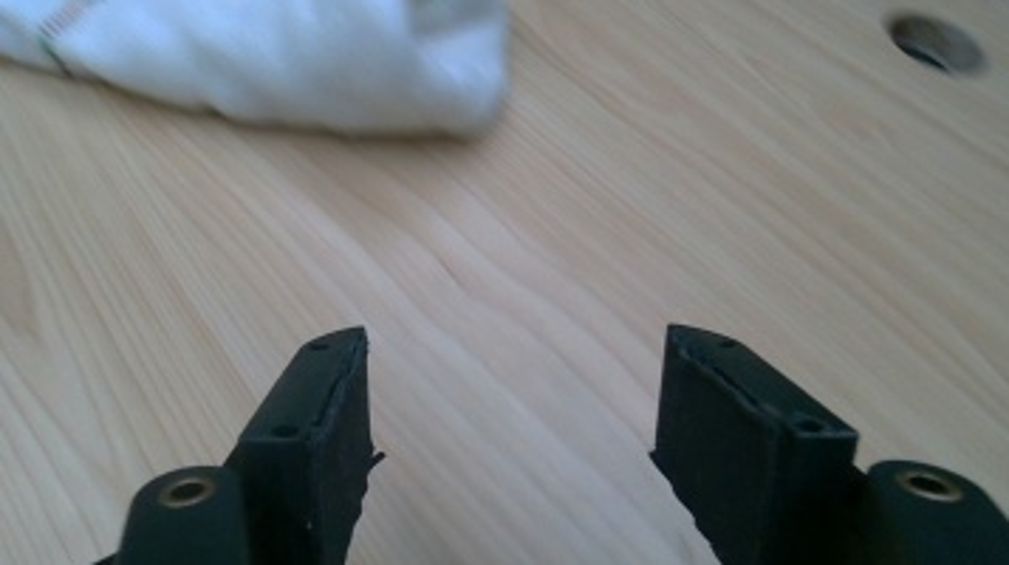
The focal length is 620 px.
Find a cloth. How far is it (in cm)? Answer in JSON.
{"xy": [351, 60], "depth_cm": 19.7}
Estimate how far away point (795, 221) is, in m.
0.226
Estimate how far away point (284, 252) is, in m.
0.191
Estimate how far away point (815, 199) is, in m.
0.234
